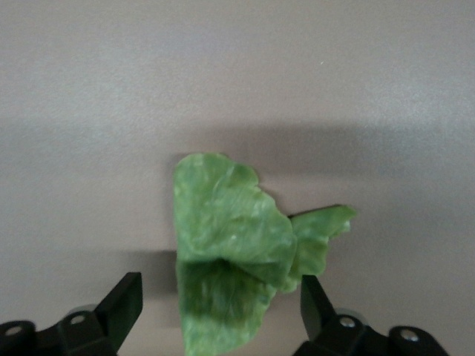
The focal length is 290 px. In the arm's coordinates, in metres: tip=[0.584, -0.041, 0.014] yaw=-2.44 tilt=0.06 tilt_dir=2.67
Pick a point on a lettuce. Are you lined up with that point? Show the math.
Lettuce: pixel (226, 245)
Going straight down, the gripper lands at: (221, 289)
Offset right in the image ~ 0.004 m
Offset up in the image ~ 0.027 m
Image right, in the arm's axes = (cos(yaw), sin(yaw)) = (cos(-2.44), sin(-2.44)) = (-0.764, -0.645)
Image up, in the arm's axes = (-sin(yaw), cos(yaw)) = (0.645, -0.764)
Move = offset right * image right + offset up * image up = 0.004 * (-0.764, -0.645) + 0.027 * (0.645, -0.764) = (0.014, -0.023) m
Target = tip + move = (0.584, -0.041) + (0.014, -0.023) = (0.598, -0.064) m
Distance to move = sqrt(0.014**2 + (-0.023)**2) = 0.027 m
Lined up (within 0.02 m)? 0.027 >= 0.02, so no
